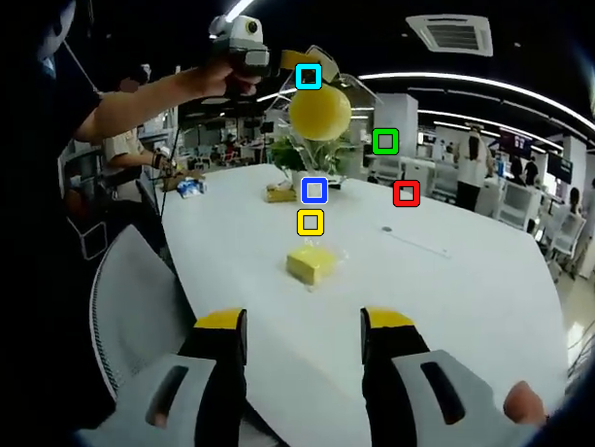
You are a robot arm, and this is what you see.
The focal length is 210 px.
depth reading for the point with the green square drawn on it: 489.4cm
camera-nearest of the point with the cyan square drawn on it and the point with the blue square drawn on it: The point with the cyan square drawn on it
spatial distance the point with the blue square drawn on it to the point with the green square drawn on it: 502.3cm
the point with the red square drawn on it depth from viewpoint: 106.1cm
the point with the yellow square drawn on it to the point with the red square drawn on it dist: 70.2cm
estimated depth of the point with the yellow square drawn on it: 70.7cm
